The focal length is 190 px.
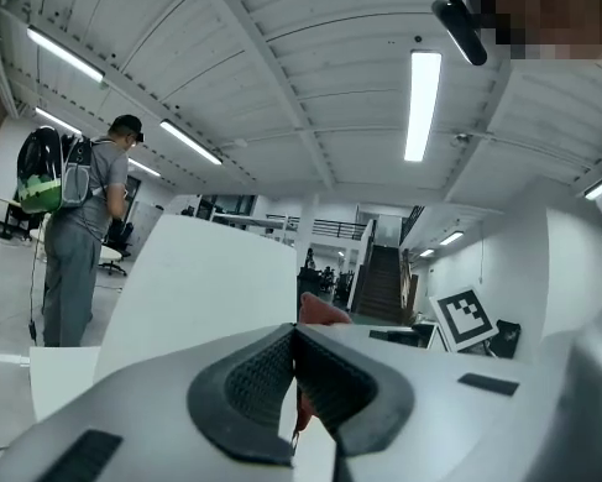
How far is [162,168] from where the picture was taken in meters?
3.78

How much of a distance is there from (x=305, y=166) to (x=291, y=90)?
63.55 inches

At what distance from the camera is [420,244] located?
15.470ft

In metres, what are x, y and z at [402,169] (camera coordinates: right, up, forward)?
(1.570, 1.082, 2.590)

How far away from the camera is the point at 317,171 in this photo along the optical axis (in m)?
3.32

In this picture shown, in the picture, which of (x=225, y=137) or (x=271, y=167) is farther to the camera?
(x=271, y=167)

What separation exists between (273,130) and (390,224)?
190.36 inches

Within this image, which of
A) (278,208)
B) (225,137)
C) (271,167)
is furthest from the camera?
(278,208)

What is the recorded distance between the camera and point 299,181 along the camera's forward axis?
150.17 inches

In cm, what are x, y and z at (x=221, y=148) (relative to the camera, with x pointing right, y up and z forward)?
(-148.1, 174.3, 311.8)

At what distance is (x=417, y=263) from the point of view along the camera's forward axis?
198.81 inches

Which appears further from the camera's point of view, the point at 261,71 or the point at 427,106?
the point at 261,71

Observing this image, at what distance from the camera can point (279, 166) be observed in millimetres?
3395

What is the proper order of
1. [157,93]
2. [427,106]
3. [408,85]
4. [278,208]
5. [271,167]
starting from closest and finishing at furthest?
1. [427,106]
2. [408,85]
3. [157,93]
4. [271,167]
5. [278,208]

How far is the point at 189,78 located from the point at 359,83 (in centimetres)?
196.1

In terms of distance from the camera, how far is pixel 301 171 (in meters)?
3.43

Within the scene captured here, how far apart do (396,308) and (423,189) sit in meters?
3.24

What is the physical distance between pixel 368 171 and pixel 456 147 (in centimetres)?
137.2

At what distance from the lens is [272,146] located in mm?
2828

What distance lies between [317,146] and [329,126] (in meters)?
0.41

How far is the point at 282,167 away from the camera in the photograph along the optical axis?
3.43 meters

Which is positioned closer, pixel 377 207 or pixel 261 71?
pixel 261 71

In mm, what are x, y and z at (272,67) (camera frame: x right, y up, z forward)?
(-239, 1584, 1307)
